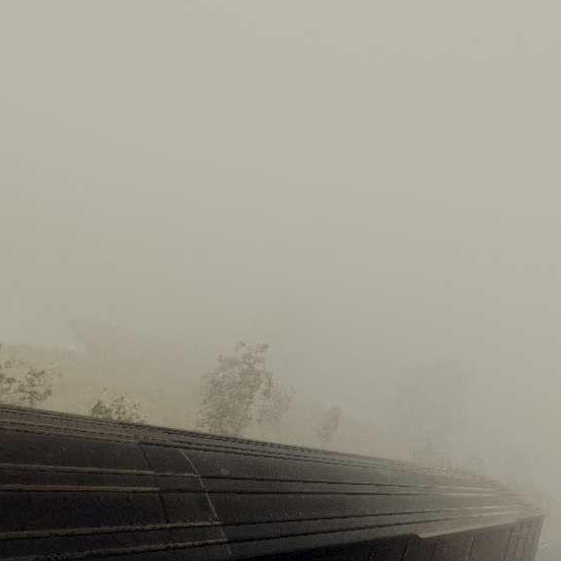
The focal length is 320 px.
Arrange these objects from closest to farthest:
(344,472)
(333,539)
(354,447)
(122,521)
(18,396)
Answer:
(122,521) → (333,539) → (344,472) → (18,396) → (354,447)

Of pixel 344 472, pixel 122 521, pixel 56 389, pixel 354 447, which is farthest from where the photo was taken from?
pixel 354 447

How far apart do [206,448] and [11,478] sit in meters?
3.01

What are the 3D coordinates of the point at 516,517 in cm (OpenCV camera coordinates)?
(849, 853, 1118)

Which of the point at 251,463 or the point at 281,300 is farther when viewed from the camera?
the point at 281,300

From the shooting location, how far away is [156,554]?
3.49 metres

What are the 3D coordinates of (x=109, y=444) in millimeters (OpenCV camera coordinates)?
(-2464, 2394, 4835)

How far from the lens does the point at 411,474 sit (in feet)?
33.5

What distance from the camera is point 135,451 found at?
16.1ft

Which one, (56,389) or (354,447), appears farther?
(354,447)

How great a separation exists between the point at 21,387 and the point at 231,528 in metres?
11.3

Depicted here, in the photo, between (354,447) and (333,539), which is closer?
(333,539)

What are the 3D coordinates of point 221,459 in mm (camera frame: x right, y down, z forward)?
(-1023, 3187, 5823)

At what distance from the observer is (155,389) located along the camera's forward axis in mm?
26937

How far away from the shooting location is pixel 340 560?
5.22 meters

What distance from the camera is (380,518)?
6.43 metres

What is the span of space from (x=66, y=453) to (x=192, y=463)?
5.93 feet

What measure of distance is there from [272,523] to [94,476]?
2547 millimetres
